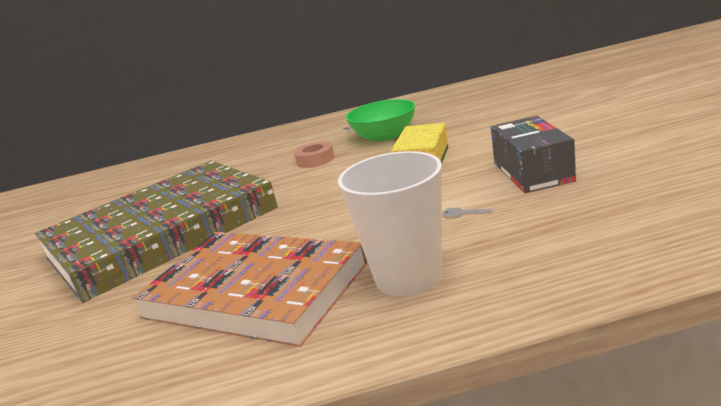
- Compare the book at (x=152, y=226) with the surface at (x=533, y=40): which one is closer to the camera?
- the book at (x=152, y=226)
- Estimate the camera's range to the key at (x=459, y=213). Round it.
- 61 cm
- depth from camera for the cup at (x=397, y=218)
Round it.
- 46 cm
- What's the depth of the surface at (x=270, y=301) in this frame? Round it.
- 49 cm
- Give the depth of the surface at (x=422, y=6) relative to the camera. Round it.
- 117 cm
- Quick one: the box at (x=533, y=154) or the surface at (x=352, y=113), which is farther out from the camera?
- the surface at (x=352, y=113)
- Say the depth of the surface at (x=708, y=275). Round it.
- 45 cm
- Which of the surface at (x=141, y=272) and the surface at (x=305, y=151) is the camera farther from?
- the surface at (x=305, y=151)
